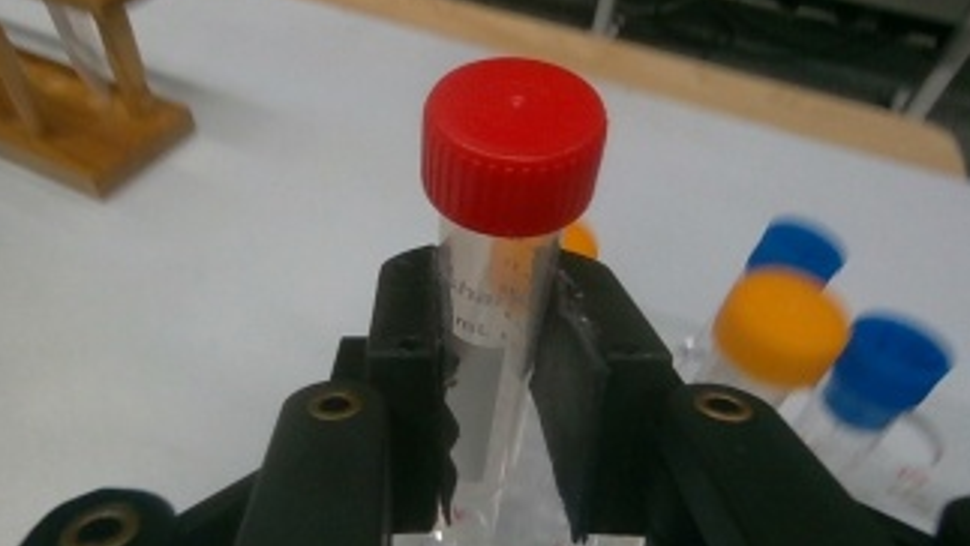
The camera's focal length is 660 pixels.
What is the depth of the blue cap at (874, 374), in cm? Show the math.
Real size ≈ 2.2 cm
Opposite edges: (835, 414), (922, 327)
Size in pixels = √((922 - 835)² + (414 - 327)²) = 123 px
Depth = focal length × real size / size in pixels = 660 × 2.2 / 123 = 11.8 cm
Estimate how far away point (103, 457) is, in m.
0.219
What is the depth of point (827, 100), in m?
0.441
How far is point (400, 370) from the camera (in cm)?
7.3
